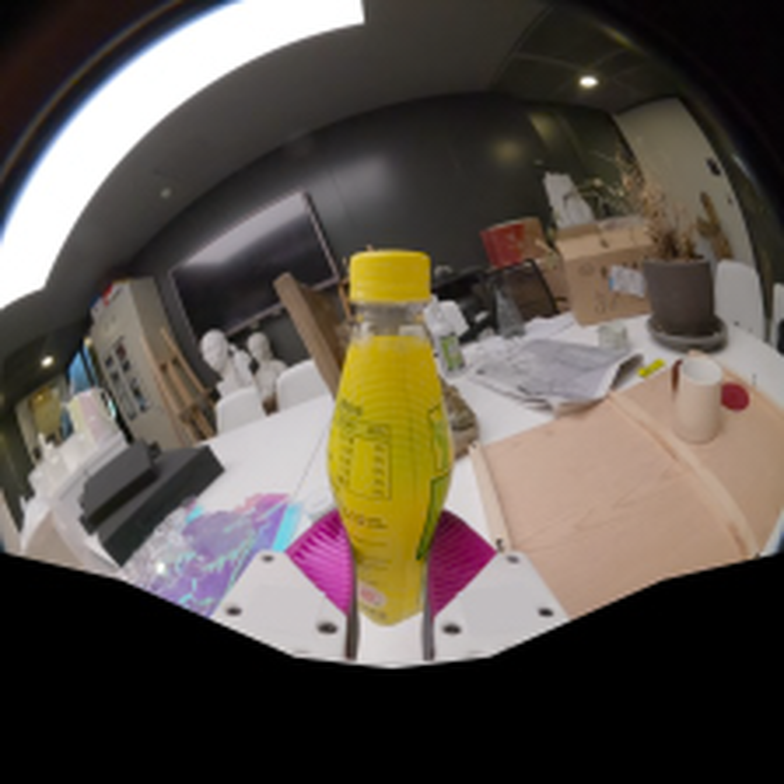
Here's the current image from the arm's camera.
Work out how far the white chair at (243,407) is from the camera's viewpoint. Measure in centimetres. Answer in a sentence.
The white chair at (243,407) sits about 170.6 cm away.
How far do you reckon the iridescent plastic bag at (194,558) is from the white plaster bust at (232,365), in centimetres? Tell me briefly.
Best guess: 217.5 cm.
